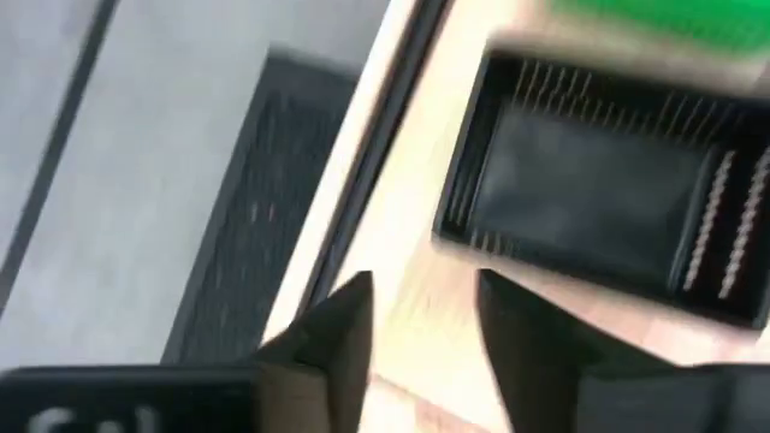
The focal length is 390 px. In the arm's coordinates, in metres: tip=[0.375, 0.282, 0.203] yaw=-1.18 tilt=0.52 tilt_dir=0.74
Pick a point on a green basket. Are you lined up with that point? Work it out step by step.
Green basket: at (726, 23)
Spot straight below the gripper: (449, 279)
Offset right in the image ~ 0.165 m
Offset up in the image ~ 0.149 m
Image right, in the arm's axes = (cos(yaw), sin(yaw)) = (cos(-1.18), sin(-1.18)) = (0.381, -0.925)
Image up, in the arm's axes = (-sin(yaw), cos(yaw)) = (0.925, 0.381)
Move = offset right * image right + offset up * image up = 0.165 * (0.381, -0.925) + 0.149 * (0.925, 0.381) = (0.201, -0.096) m
Target = tip + move = (0.375, 0.282) + (0.201, -0.096) = (0.576, 0.186) m
Length of the move = sqrt(0.201**2 + (-0.096)**2) = 0.223 m
Lined up (within 0.02 m)? 0.223 >= 0.02, so no
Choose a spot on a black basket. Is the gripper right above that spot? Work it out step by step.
Black basket: at (686, 116)
Spot straight below the gripper: (449, 279)
Offset right in the image ~ 0.141 m
Offset up in the image ~ 0.095 m
Image right, in the arm's axes = (cos(yaw), sin(yaw)) = (cos(-1.18), sin(-1.18)) = (0.381, -0.925)
Image up, in the arm's axes = (-sin(yaw), cos(yaw)) = (0.925, 0.381)
Move = offset right * image right + offset up * image up = 0.141 * (0.381, -0.925) + 0.095 * (0.925, 0.381) = (0.142, -0.094) m
Target = tip + move = (0.375, 0.282) + (0.142, -0.094) = (0.517, 0.188) m
Length of the move = sqrt(0.142**2 + (-0.094)**2) = 0.170 m
Lined up (within 0.02 m)? 0.170 >= 0.02, so no
